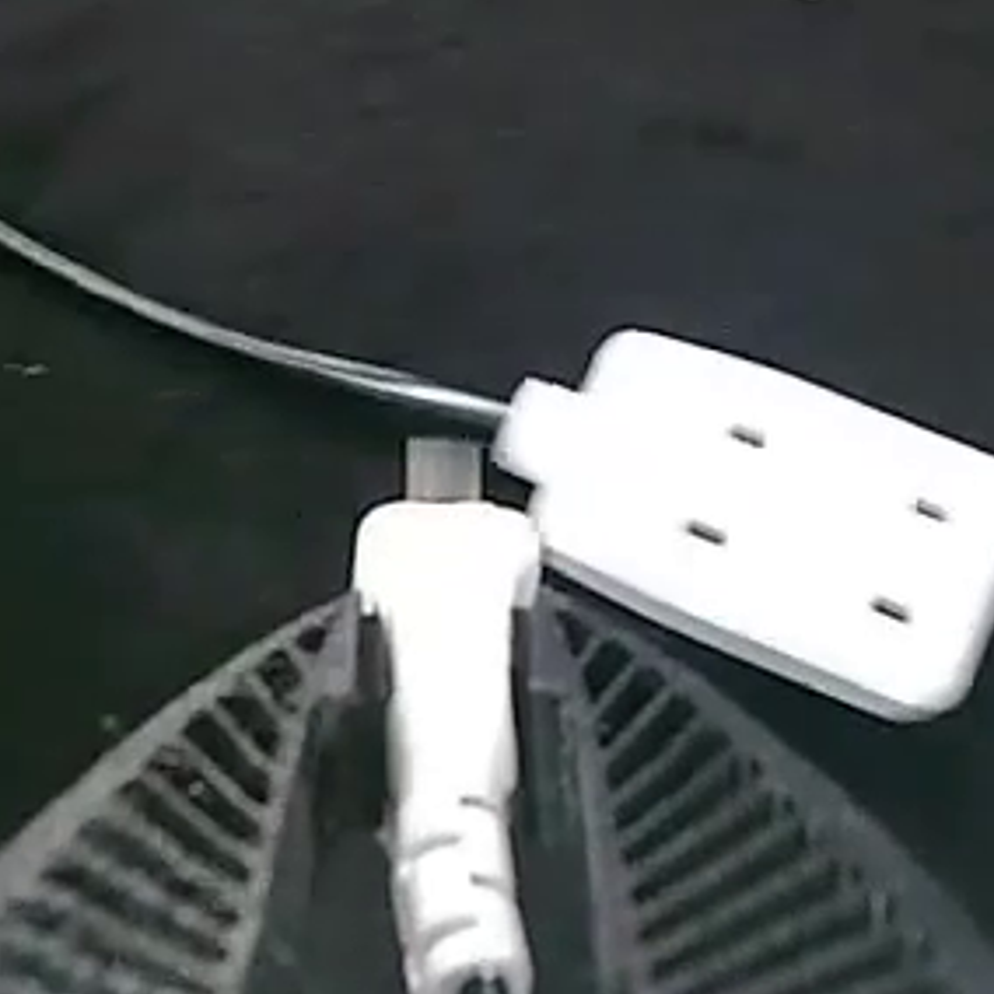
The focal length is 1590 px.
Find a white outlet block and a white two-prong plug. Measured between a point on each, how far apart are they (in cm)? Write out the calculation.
White outlet block: pixel (792, 519), depth ≈ 17.1 cm
White two-prong plug: pixel (439, 691), depth ≈ 12.1 cm
Offset in the image plane ≈ 3.6 cm
Depth offset = 17.1 − 12.1 = 5.0 cm
Total distance = √(offset in the image plane² + depth offset²) = √(3.6² + 5.0²) = 6.2 cm
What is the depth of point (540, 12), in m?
0.208
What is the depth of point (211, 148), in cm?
20.3
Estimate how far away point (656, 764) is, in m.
0.108
